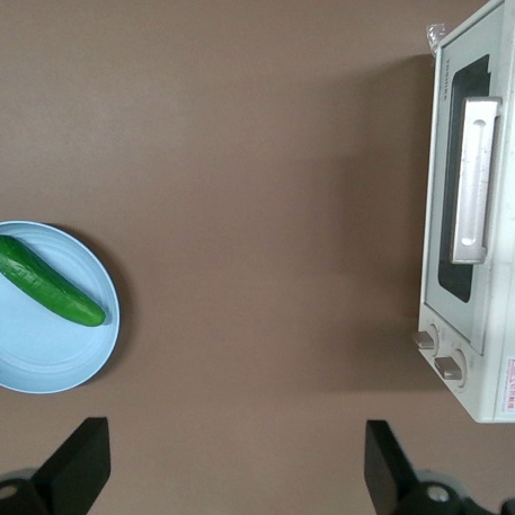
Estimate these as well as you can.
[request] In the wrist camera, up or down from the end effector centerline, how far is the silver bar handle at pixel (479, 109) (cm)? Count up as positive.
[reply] 15.5
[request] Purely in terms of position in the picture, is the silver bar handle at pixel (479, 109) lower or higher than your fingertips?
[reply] higher
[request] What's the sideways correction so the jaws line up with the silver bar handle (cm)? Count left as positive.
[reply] -17.0
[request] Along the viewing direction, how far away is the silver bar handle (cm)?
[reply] 33.7
